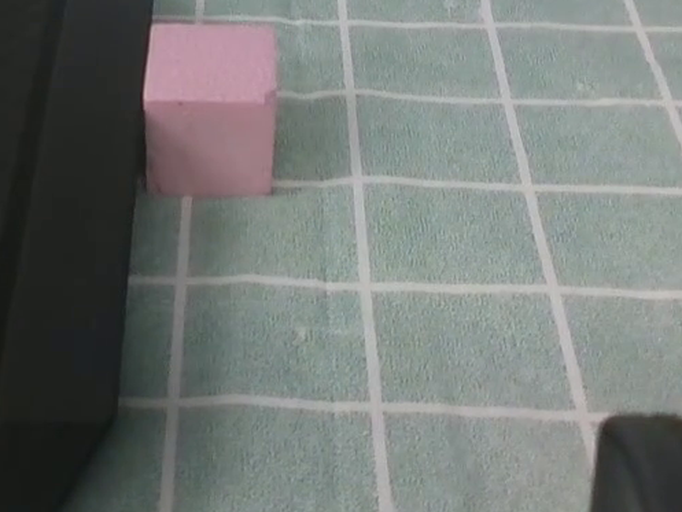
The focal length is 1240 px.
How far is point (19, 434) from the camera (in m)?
0.245
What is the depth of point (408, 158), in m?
0.345
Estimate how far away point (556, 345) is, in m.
0.293
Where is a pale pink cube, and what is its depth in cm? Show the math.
Location: (212, 61)
Opposite edges: (210, 25), (210, 195)
Size in pixels = 195 − 25 = 170 px
Actual size ≈ 4.5 cm
Distance = focal length × actual size / size in pixels = 1240 × 4.5 / 170 = 32.8 cm
